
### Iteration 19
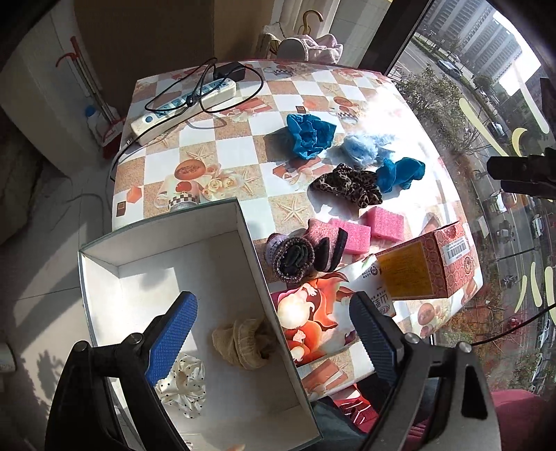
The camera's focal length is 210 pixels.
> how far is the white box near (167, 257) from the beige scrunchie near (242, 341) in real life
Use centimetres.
Best guess: 15.8 cm.
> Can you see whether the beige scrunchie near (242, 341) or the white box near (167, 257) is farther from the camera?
The white box is the more distant one.
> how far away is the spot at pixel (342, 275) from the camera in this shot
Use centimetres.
Its depth is about 24.5 cm.

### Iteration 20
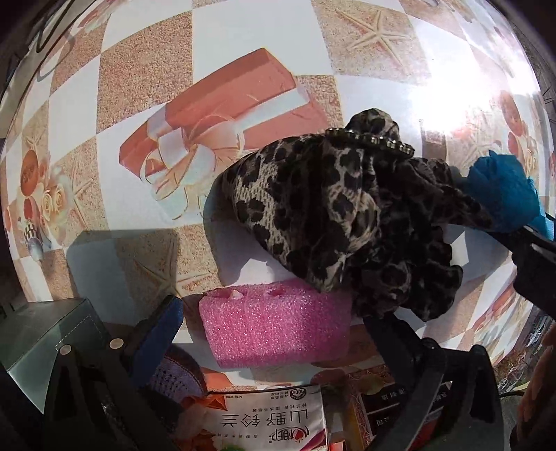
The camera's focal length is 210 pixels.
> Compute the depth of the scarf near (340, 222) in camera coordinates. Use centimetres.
Its depth is about 5.7 cm.
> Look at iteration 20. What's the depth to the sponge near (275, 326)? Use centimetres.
Depth: 9.0 cm.
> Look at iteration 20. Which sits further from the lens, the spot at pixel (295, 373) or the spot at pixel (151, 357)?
The spot at pixel (295, 373) lies farther out.

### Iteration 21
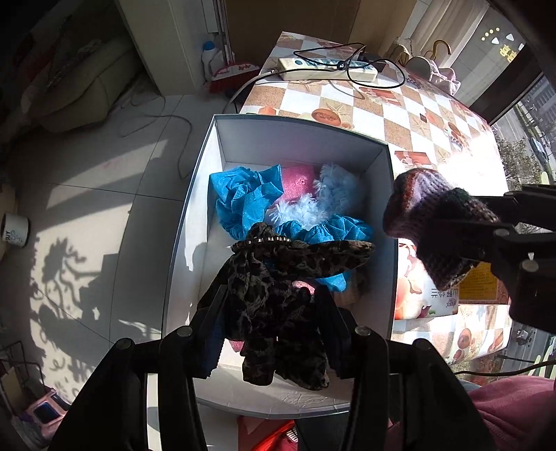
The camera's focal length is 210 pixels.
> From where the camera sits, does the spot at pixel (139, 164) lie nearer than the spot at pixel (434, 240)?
no
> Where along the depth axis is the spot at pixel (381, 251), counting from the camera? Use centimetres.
About 20.4 cm.
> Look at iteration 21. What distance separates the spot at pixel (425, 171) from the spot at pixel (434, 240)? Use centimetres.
Roughly 4.4 cm.
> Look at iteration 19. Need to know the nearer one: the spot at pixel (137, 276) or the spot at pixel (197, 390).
It's the spot at pixel (197, 390).
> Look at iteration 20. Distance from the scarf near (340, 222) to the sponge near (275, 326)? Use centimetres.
Close to 5.8 cm.
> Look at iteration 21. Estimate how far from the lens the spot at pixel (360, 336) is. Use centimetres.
Roughly 7.2 cm from the viewpoint.
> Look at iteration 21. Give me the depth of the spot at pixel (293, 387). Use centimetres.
The camera is 19.4 cm from the spot at pixel (293, 387).
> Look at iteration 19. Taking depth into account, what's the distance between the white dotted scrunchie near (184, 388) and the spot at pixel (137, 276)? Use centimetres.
Looks like 17.0 cm.
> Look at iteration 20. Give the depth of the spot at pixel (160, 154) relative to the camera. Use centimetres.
8.7 cm.
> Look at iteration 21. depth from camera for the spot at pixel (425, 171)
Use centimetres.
Somewhere near 10.2 cm.
